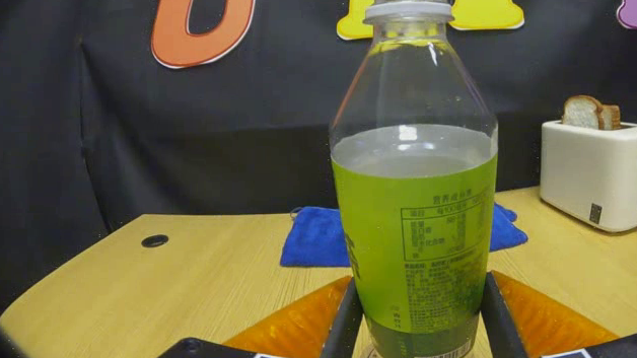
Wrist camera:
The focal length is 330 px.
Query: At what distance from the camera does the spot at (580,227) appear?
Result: Approx. 33.4 centimetres.
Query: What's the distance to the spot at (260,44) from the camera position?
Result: Approx. 54.5 centimetres.
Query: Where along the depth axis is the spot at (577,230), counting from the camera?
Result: Approx. 32.9 centimetres.
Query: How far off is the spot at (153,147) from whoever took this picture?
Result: Approx. 63.0 centimetres.
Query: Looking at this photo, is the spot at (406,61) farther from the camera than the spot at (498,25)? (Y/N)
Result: N.
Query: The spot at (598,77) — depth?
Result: Approx. 41.4 centimetres.
